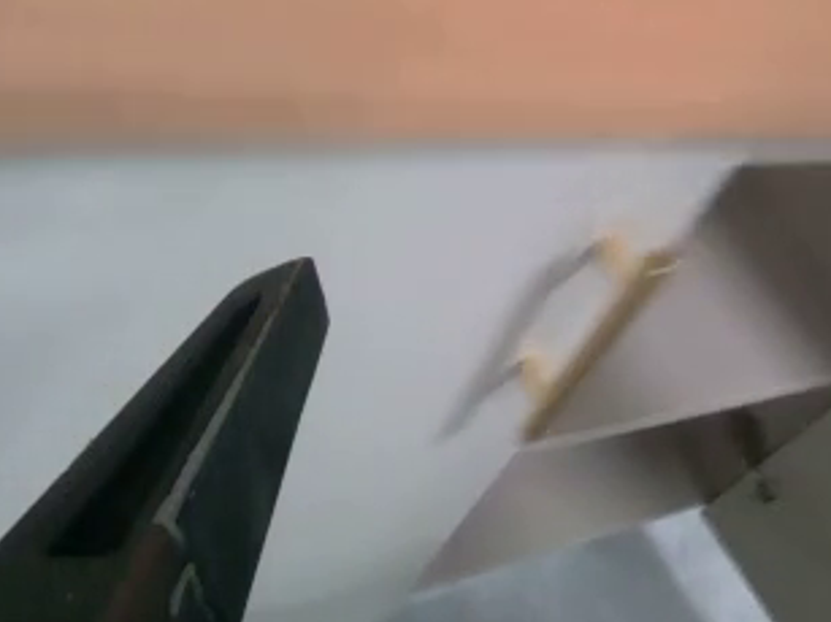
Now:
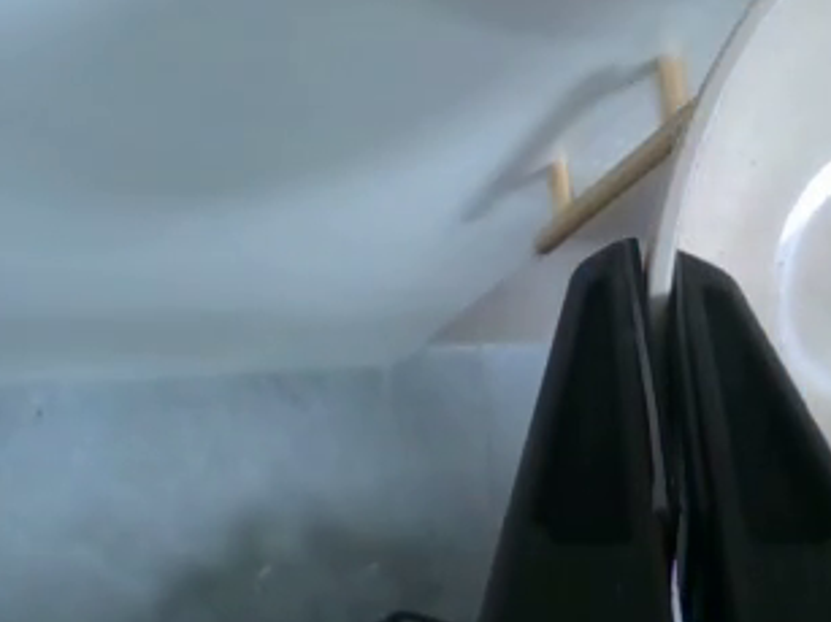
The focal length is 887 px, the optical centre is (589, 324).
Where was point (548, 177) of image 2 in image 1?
[520, 371]
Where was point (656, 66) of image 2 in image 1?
[597, 248]
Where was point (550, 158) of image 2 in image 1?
[520, 354]
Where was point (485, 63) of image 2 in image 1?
[472, 280]
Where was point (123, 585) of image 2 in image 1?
out of view
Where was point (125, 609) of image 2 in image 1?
out of view
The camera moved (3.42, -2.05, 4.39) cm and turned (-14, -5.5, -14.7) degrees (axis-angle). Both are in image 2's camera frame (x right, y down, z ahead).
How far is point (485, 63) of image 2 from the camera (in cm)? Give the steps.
Match in image 1: (472, 280)
Lens distortion: small
With the camera's turn undone = (472, 280) rotated by (14, 5.5, 14.7) degrees = (598, 40)
Shift in x = 598 − 485 = 113 px
Pixels from centre = 598 − 589 = 9 px
Depth = (focal length × move right − pixels from centre × move ahead) ÷ shift = (887 × 3.42 − 9 × 4.39) ÷ 113 = (3033.54 − 39.51) ÷ 113 = 2994.03 ÷ 113 = 26.5 cm
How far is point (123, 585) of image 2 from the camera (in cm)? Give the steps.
Match in image 1: out of view, so can't triangulate
Depth ≈ 76.2 cm
